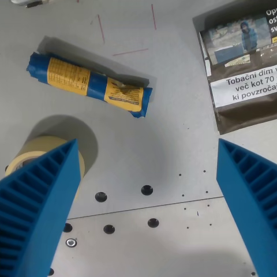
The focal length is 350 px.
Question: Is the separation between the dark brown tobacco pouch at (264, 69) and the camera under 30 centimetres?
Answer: Nope

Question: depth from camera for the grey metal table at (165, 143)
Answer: 49.0 centimetres

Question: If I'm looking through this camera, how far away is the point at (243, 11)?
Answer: 41.8 centimetres

